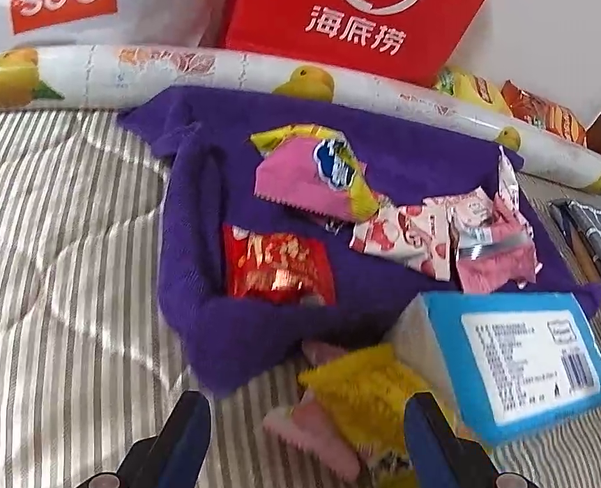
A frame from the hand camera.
The camera's distance to the spot at pixel (411,18) is greater than its distance to the spot at pixel (332,153) by 100 millimeters.
As the crow flies, the spot at pixel (313,12) to the spot at pixel (330,443) is 347 millimeters.
From the spot at pixel (413,2) to the spot at pixel (332,153) it is 209 millimeters.
The spot at pixel (542,67) lies at roughly 559 millimeters from the camera.
Relative to the camera, the spot at pixel (413,2) sits at a depth of 347 millimeters.
Comparing the spot at pixel (420,53) with the spot at pixel (330,443), the object at greater depth is the spot at pixel (420,53).
The camera's distance to the spot at pixel (313,12) comes out to 351 millimeters.
